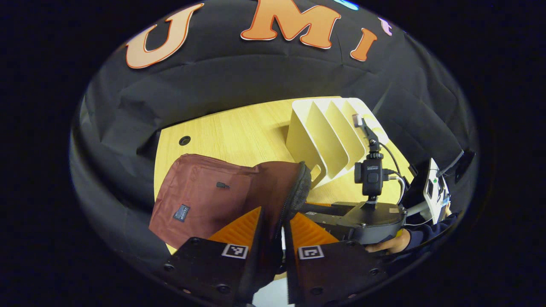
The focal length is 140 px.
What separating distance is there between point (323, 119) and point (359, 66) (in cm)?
60.1

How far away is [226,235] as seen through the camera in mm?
78

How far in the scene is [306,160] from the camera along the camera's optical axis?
39.3 centimetres

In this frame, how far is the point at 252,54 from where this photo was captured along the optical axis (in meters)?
0.36

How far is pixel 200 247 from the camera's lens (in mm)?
53

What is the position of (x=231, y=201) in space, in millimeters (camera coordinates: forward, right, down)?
(298, -97, 123)

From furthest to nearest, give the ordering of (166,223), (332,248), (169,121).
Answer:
1. (169,121)
2. (166,223)
3. (332,248)

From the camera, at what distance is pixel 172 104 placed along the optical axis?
0.42 m

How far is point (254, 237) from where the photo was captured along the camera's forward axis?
7.8 cm

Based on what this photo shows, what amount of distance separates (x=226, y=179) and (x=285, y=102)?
0.60 meters

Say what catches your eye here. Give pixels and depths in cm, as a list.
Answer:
- maroon schoolbag [204, 196]: 29.1 cm
- wooden table [239, 132]: 55.4 cm
- white bookshelf [332, 136]: 35.8 cm

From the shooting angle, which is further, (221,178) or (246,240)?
(221,178)

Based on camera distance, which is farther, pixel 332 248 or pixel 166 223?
pixel 166 223

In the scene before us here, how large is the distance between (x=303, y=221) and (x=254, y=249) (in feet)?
0.17

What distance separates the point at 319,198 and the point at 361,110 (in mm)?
423

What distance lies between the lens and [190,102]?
46.6cm

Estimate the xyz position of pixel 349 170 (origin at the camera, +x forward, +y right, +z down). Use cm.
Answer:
(47.3, 30.4, 6.4)

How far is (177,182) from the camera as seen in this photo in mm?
293
